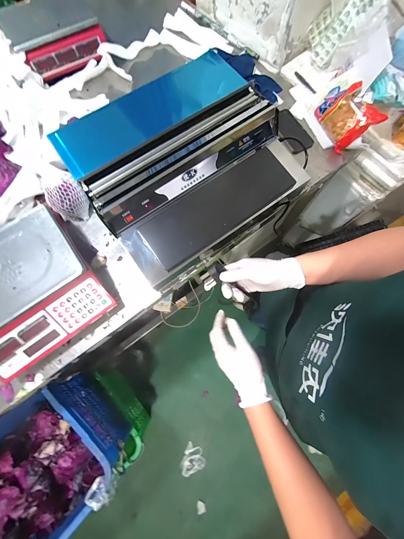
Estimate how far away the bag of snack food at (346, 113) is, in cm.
63.0
